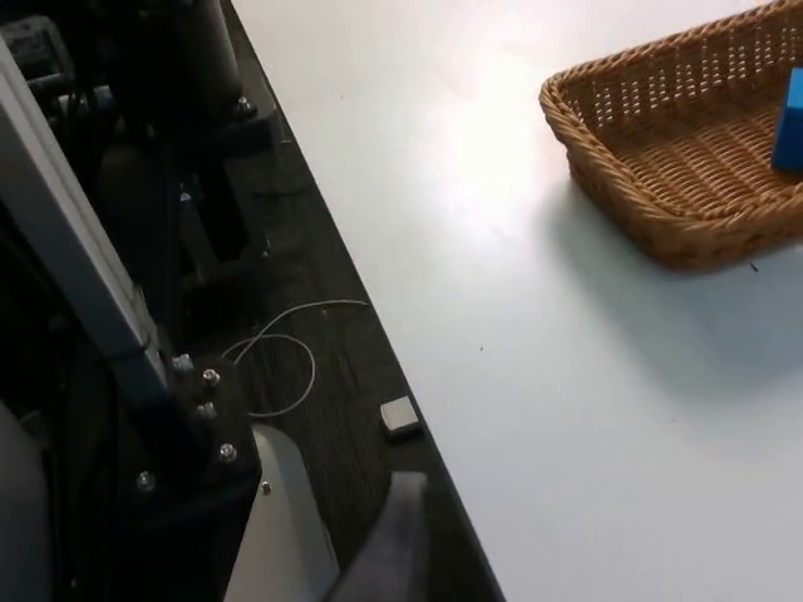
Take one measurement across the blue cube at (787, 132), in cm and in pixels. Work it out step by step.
Physical span: about 6.0 cm
Edges: (787, 87), (787, 169)
Apparent span = 169 - 87 = 82 px
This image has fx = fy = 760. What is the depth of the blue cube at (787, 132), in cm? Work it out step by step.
Depth = focal length * physical span / apparent span = 760 * 6.0 / 82 = 55.6 cm
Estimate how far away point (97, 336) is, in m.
0.30
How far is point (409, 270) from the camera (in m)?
0.56
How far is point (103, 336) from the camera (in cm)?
30.5
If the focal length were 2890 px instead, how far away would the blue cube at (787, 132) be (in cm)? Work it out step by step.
Depth = focal length * physical span / apparent span = 2890 * 6.0 / 82 = 211.5 cm
